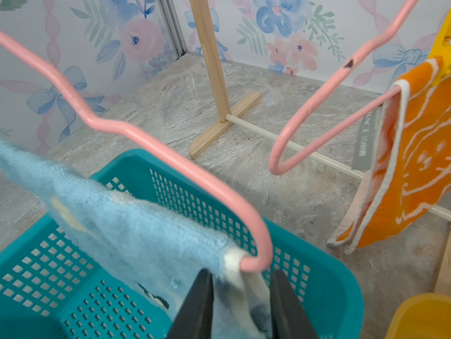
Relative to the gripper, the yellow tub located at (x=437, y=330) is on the right.
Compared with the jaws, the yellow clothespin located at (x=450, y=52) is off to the right.
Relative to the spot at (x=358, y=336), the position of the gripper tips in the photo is higher.
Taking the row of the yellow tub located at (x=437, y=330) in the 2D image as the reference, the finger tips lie above it.
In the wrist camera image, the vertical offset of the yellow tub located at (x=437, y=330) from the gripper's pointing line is 18.5 centimeters down.
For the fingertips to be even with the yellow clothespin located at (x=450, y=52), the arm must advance 12.5 centimeters.
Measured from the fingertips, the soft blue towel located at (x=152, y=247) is 5.0 centimeters away.
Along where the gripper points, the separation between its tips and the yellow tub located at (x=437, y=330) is 8.4 centimeters.
